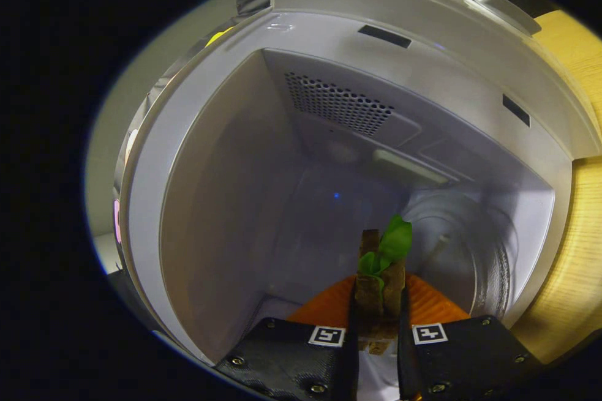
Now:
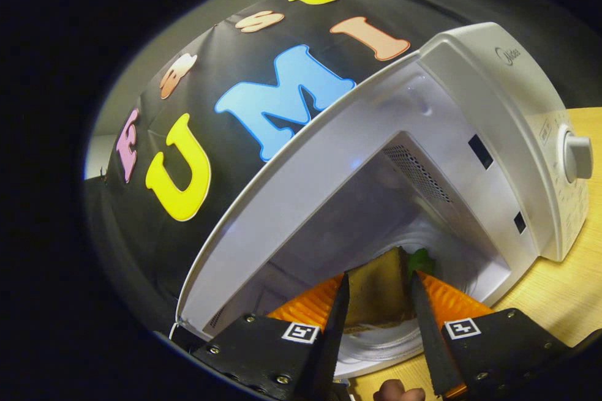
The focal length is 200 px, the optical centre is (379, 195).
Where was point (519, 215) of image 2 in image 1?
[506, 99]
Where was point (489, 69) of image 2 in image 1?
moved
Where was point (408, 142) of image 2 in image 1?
[282, 59]
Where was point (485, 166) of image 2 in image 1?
[405, 46]
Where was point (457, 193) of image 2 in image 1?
[383, 86]
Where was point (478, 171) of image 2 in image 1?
[394, 50]
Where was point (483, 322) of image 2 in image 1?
on the gripper
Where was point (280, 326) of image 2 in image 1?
on the gripper
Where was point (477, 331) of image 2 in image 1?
on the gripper
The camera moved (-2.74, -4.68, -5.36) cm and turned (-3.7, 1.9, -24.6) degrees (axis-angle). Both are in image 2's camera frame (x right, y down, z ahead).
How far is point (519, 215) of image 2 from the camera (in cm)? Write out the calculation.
In image 1: (506, 99)
Lens distortion: too large to triangulate
Depth ≈ 13.0 cm
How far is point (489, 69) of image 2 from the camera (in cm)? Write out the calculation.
In image 1: it moved, so can't triangulate
Depth ≈ 6.6 cm
